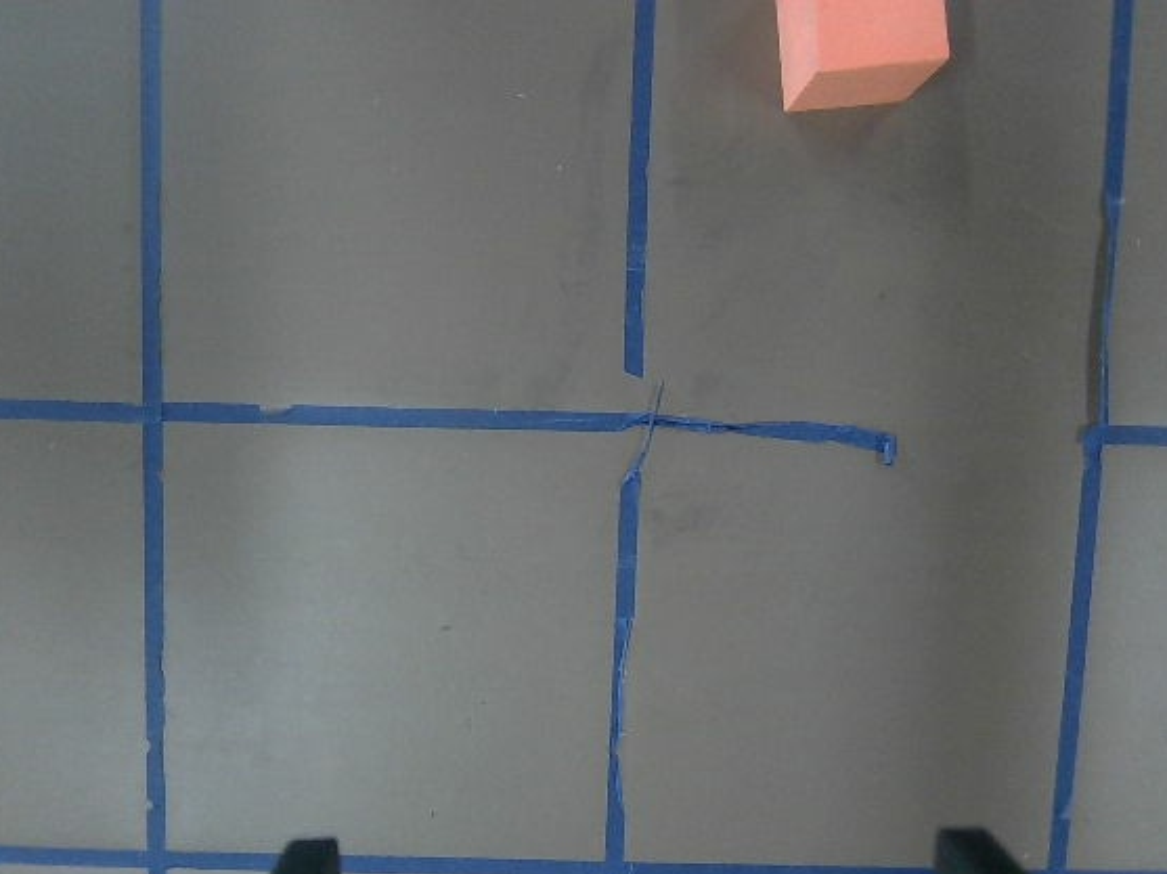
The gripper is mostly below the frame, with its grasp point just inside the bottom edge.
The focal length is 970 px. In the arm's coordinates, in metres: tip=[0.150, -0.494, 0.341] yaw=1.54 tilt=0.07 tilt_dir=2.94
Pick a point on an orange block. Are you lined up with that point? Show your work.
Orange block: pixel (851, 53)
Spot straight below the gripper: (582, 593)
Offset right in the picture ≈ 0.121 m
Offset up in the picture ≈ 0.241 m
Picture right, in the arm's axes = (cos(yaw), sin(yaw)) = (cos(1.54), sin(1.54)) = (0.031, 1.000)
Picture up, in the arm's axes = (-sin(yaw), cos(yaw)) = (-1.000, 0.031)
Move = offset right × picture right + offset up × picture up = 0.121 × (0.031, 1.000) + 0.241 × (-1.000, 0.031) = (-0.237, 0.128) m
Target = tip + move = (0.150, -0.494) + (-0.237, 0.128) = (-0.087, -0.366) m
Length of the move = √((-0.237)² + 0.128²) = 0.269 m
Lined up (within 0.02 m)? 0.269 ≥ 0.02, so no
